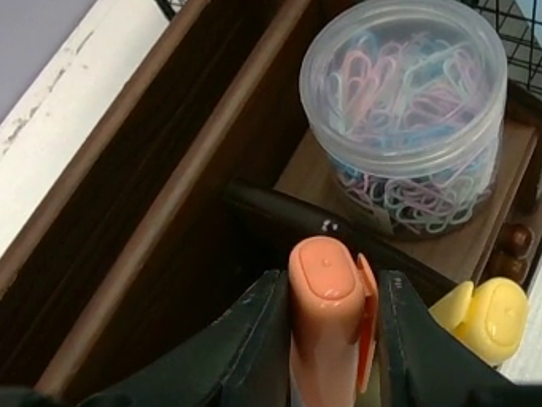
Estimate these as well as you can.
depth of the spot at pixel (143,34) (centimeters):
41
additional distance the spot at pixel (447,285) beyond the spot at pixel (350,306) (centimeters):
6
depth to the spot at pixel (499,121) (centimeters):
17
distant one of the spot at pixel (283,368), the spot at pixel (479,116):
spot at pixel (479,116)
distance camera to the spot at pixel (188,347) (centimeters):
10
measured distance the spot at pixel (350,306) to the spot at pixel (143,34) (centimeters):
32
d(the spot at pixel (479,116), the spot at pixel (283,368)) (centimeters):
9
